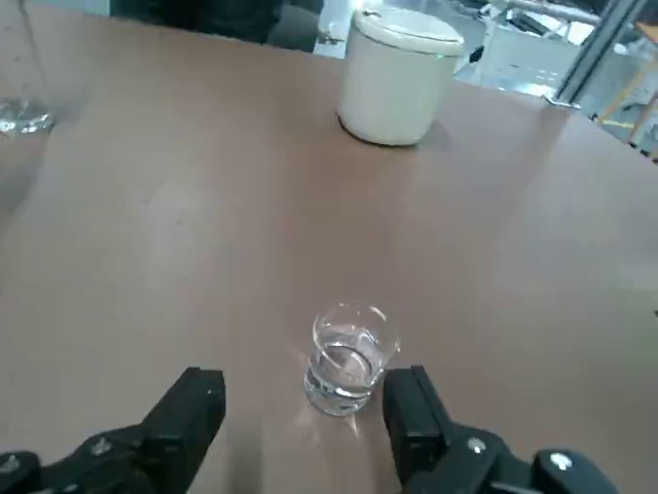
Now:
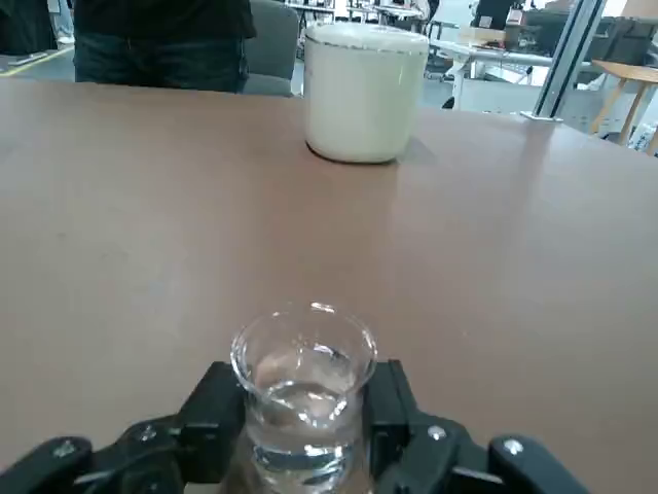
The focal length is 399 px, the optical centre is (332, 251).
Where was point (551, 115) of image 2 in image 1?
[572, 99]
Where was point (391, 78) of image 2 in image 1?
[423, 76]
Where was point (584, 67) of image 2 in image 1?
[626, 31]
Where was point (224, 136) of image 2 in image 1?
[263, 101]
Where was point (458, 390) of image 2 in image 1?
[437, 359]
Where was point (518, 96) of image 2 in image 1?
[550, 53]
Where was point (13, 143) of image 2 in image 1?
[80, 95]
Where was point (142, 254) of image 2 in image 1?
[206, 224]
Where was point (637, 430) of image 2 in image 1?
[553, 399]
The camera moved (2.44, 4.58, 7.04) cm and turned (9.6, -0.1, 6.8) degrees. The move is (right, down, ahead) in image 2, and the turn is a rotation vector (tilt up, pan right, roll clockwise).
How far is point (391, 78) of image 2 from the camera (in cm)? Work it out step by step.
In image 1: (423, 76)
Lens distortion: small
With the camera's turn undone = (423, 76) rotated by (-9.6, 0.1, -6.8) degrees = (402, 142)
Parallax in y = 142 - 78 = 64 px
Pixels from centre = 142 - 251 = -109 px
Depth = (focal length * move down - pixels from centre * move ahead) / parallax = (399 * 4.58 - (-109) * 7.04) / 64 = (1827.42 - (-767.36)) / 64 = 2594.78 / 64 = 40.5 cm
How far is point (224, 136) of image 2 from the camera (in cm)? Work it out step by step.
In image 1: (263, 101)
Lens distortion: small
With the camera's turn undone = (263, 101) rotated by (-9.6, 0.1, -6.8) degrees = (254, 182)
Parallax in y = 182 - 136 = 46 px
Pixels from centre = 182 - 251 = -69 px
Depth = (focal length * move down - pixels from centre * move ahead) / parallax = (399 * 4.58 - (-69) * 7.04) / 46 = (1827.42 - (-485.76)) / 46 = 2313.18 / 46 = 50.3 cm
